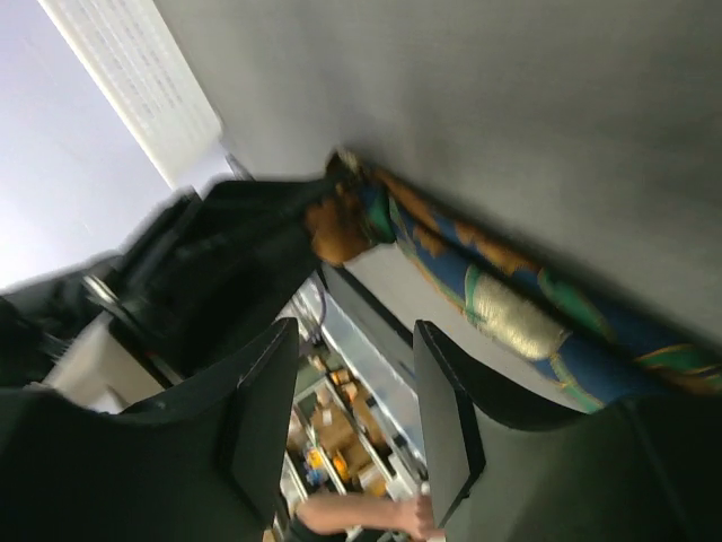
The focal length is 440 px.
Q1. In this picture, how far from the camera is the spot at pixel 86,421, in inches?
A1. ~1.6 inches.

Q2. Tell me the distance between the camera and the spot at pixel 414,185. Report lengths in inches.
A2. ~7.8 inches.

Q3. How far is the spot at pixel 271,209 from me, looking through this camera, in inches?
A3. ~9.0 inches.

Q4. Along the viewing direction, how far away is the spot at pixel 304,443, in inches?
A4. ~140.9 inches.

Q5. Need depth of the spot at pixel 70,293 from the camera. Report lengths in inches.
A5. ~9.1 inches.

Q6. How much distance separates the camera from the spot at pixel 433,471, in inches?
A6. ~4.2 inches.

Q7. How far off is the spot at pixel 301,195 from whoever took this picture, in inches?
A7. ~8.9 inches.

Q8. Estimate the real-world distance between the spot at pixel 433,471 and the spot at pixel 301,195. Report lengths in inches.
A8. ~6.2 inches.

